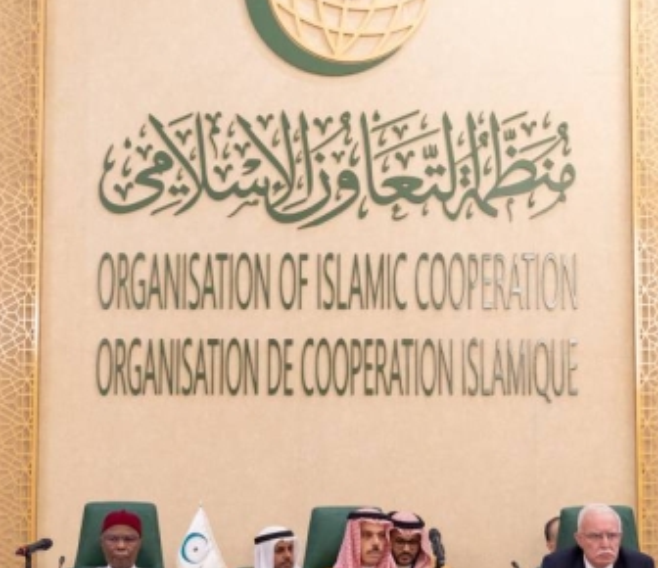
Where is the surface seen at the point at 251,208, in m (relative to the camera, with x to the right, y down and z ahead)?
(-0.33, -0.32, 6.37)

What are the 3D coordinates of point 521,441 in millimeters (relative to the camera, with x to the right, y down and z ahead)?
(815, 666, 6239)

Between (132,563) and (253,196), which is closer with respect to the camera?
(132,563)

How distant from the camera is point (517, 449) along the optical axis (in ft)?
20.5

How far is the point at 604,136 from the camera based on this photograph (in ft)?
21.1

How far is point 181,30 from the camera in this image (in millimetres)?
6475

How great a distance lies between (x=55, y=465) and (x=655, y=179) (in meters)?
2.83

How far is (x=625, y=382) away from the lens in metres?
6.29

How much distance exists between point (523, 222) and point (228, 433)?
5.11ft

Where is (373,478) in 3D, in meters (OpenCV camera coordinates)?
(0.19, 0.82, 6.22)

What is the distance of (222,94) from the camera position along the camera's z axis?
21.1 feet

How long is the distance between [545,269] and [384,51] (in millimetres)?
1169

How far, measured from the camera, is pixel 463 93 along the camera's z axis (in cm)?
644

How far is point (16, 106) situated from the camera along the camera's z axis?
6416 mm

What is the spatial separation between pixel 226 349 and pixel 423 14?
5.53 ft

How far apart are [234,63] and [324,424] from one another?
161cm

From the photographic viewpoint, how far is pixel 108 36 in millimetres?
6469

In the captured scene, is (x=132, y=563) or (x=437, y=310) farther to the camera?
(x=437, y=310)

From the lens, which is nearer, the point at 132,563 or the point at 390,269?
the point at 132,563

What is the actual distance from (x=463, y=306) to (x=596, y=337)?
0.58m

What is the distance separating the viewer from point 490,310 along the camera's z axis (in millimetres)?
6322
